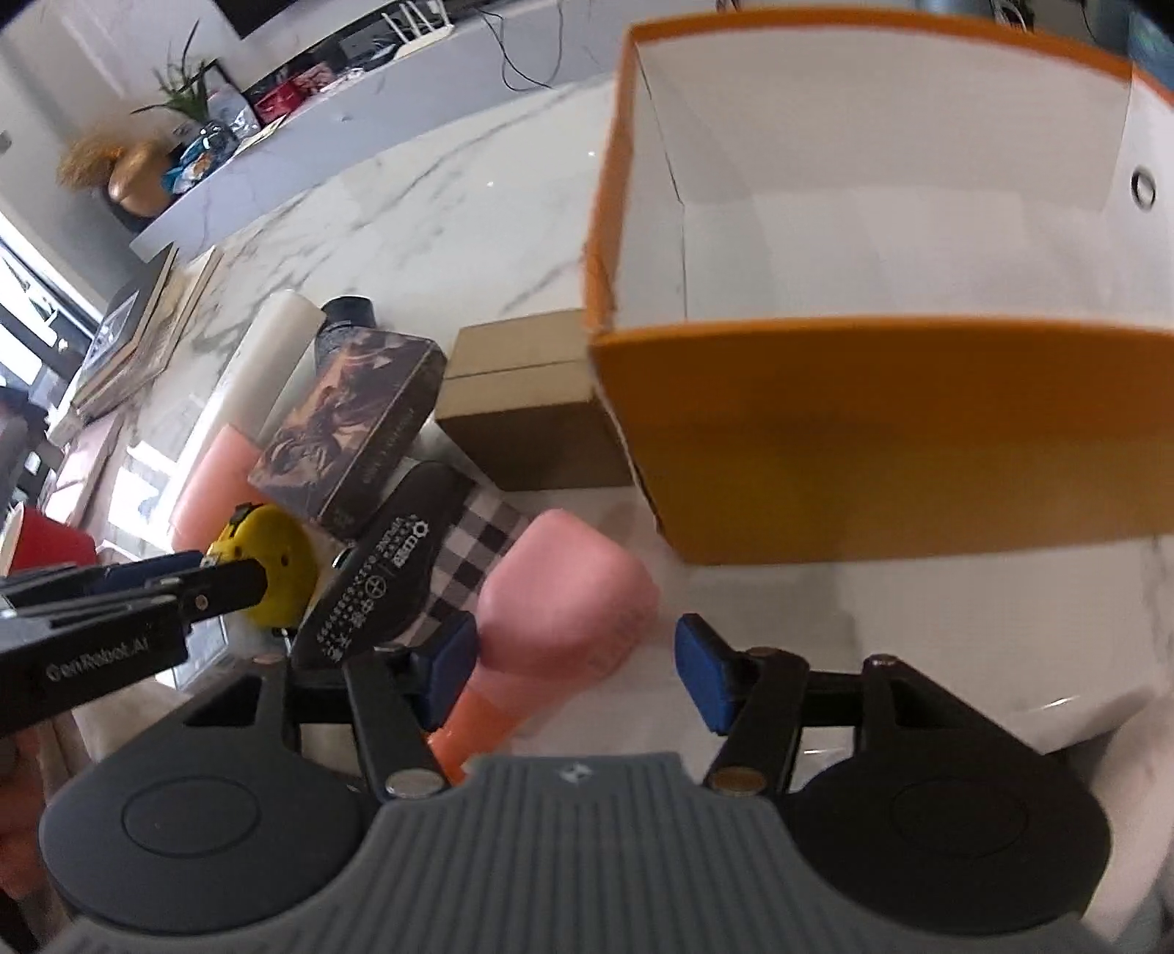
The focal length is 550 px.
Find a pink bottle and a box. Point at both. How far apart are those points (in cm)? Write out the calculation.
Pink bottle: pixel (564, 607), depth ≈ 15.5 cm
Box: pixel (519, 405), depth ≈ 17.3 cm
Offset in the image plane ≈ 6.2 cm
Depth offset = 17.3 - 15.5 = 1.8 cm
Distance = sqrt(offset in the image plane^2 + depth offset^2) = sqrt(6.2^2 + 1.8^2) = 6.5 cm
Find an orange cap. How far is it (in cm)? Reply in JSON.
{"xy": [478, 726], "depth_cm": 15.8}
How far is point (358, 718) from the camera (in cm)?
7.1
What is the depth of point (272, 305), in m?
0.28
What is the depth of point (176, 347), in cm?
45.9
